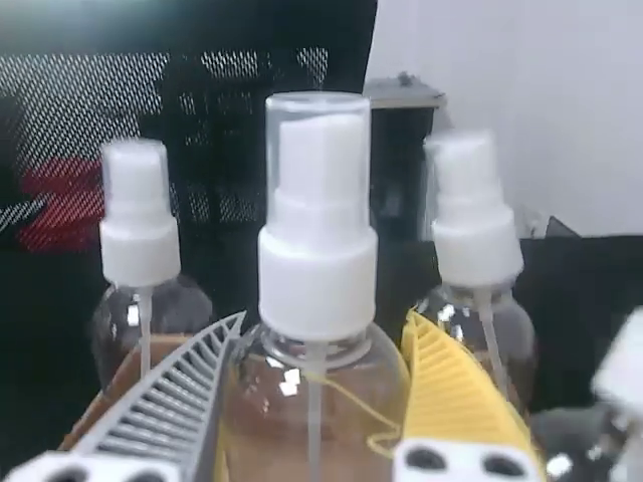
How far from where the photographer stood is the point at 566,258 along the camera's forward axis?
0.359 m

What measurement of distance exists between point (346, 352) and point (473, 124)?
1796mm

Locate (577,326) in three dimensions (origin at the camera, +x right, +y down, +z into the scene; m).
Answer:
(0.183, 0.063, 0.314)

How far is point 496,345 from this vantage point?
0.130m

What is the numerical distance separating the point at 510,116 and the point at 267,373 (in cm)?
178.5

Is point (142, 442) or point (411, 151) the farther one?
point (411, 151)

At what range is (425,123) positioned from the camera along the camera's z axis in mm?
1658

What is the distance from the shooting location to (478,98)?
1.688m

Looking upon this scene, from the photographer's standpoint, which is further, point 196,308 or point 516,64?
point 516,64

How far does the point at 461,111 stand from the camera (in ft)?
5.683

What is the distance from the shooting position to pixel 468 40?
5.430 feet

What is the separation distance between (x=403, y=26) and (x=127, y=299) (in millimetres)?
1859

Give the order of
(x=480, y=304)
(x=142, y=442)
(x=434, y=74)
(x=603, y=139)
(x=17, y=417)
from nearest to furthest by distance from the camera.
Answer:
(x=142, y=442)
(x=480, y=304)
(x=17, y=417)
(x=603, y=139)
(x=434, y=74)

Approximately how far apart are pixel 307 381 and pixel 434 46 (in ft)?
6.070

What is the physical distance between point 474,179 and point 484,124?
174.3cm

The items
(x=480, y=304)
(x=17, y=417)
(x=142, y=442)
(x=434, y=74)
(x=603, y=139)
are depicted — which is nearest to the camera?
(x=142, y=442)

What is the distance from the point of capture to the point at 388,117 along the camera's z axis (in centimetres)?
161.9

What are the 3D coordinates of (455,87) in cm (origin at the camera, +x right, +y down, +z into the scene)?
(54.7, -55.5, 172.0)

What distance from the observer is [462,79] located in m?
1.700

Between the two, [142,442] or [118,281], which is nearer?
[142,442]

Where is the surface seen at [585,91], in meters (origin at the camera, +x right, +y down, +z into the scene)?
(0.779, -0.407, 1.296)

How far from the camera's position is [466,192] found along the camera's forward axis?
4.69 inches

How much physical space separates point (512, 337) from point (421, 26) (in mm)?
1828
